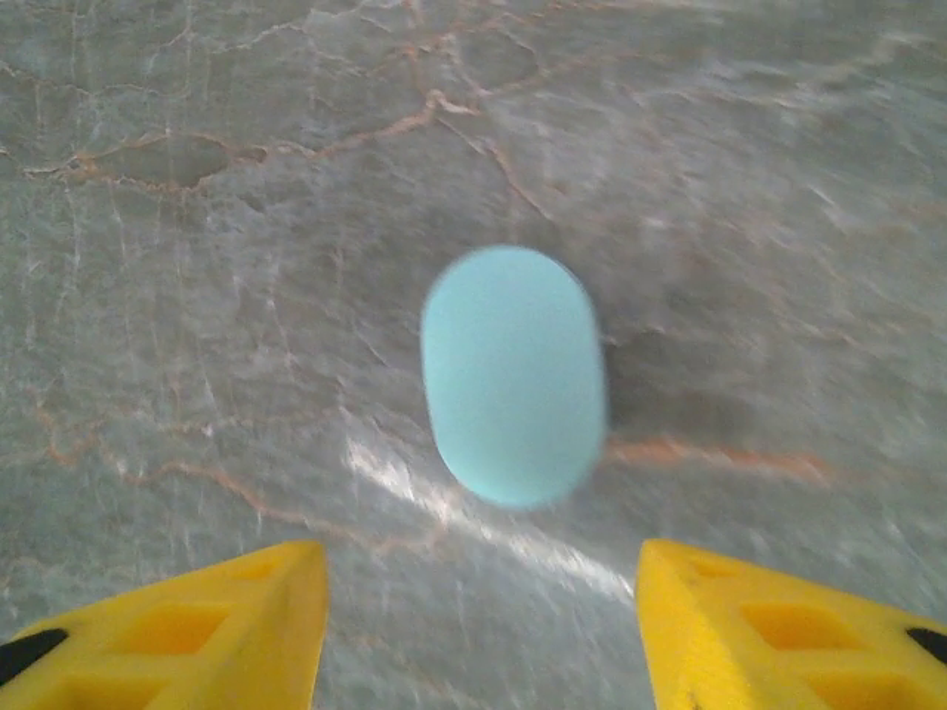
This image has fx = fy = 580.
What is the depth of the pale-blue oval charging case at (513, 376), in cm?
13.5
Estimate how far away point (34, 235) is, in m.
0.200
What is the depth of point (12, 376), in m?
0.208
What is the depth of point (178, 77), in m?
0.178
